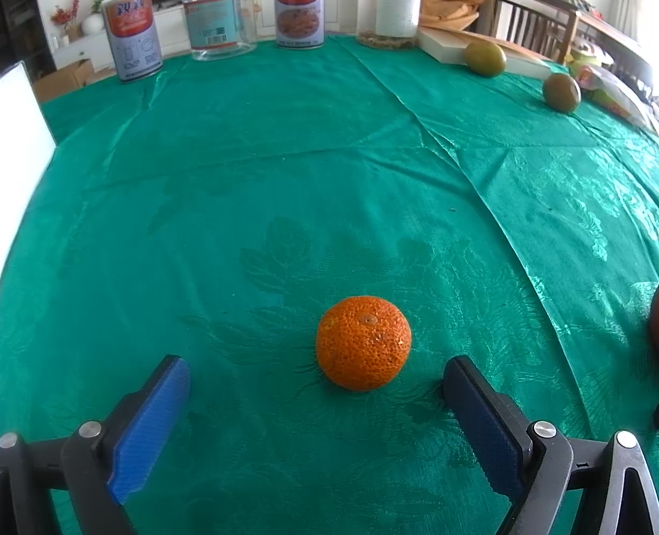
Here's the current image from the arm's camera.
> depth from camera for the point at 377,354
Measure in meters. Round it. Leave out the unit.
0.10
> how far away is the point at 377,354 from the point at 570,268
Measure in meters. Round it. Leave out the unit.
0.13
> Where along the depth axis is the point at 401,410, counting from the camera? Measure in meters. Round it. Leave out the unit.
0.11
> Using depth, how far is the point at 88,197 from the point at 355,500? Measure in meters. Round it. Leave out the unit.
0.23
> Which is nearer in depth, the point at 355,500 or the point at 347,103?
point at 355,500
